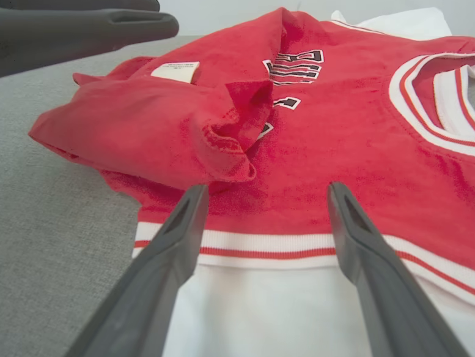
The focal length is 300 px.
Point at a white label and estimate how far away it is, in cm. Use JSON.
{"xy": [175, 70], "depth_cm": 20.8}
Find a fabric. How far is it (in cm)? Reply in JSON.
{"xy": [12, 226], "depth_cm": 17.6}
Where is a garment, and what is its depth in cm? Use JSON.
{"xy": [314, 102], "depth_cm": 21.4}
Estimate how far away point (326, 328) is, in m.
0.12
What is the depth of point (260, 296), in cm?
13.0
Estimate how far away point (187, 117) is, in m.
0.15
